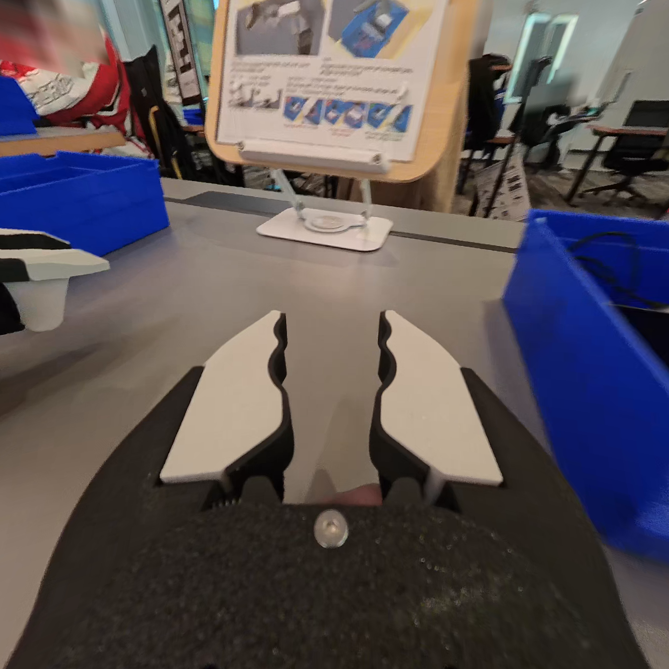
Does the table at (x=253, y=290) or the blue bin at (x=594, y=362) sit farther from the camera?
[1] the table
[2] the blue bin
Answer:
1
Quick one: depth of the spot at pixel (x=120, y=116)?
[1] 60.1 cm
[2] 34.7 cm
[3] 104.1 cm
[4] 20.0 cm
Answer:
3
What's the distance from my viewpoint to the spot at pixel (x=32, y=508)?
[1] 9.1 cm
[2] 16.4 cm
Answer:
2
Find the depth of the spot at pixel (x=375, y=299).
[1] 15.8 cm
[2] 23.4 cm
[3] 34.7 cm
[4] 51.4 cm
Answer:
3
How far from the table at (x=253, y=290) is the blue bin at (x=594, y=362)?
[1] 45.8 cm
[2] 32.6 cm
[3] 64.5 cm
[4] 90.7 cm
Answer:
2
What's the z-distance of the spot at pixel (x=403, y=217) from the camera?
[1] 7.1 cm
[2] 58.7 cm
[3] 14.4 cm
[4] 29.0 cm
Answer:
2
